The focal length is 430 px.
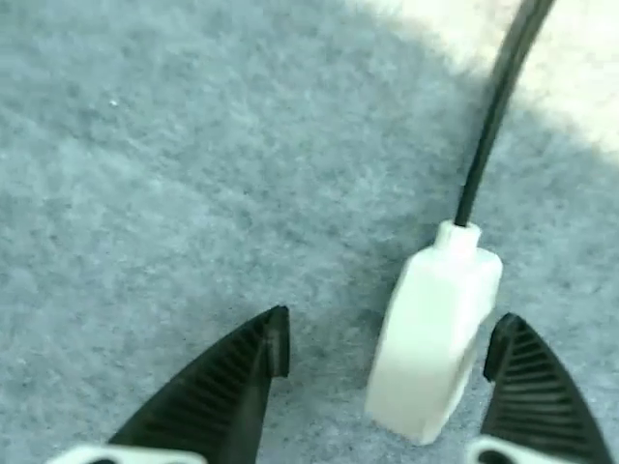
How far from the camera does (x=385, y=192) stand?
0.403ft

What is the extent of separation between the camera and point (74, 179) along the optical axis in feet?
0.389

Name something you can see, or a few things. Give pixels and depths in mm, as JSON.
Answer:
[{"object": "white connector", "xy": [433, 337], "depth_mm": 114}]

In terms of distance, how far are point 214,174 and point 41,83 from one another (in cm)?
4.7

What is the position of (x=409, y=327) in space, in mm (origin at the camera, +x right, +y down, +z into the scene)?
(24, 25, 117)

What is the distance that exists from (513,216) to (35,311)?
146mm

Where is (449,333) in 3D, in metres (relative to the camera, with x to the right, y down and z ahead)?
(0.033, 0.026, 0.113)

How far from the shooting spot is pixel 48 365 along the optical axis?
0.143 m

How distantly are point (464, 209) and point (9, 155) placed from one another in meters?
0.122

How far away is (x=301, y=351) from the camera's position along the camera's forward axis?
0.143 metres

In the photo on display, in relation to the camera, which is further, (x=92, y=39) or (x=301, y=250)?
(x=301, y=250)

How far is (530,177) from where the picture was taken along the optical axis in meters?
0.122

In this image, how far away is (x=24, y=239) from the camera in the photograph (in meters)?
0.125

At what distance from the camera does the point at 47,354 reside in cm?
14.1

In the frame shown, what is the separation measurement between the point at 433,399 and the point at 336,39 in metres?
0.097

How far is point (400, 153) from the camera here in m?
0.119
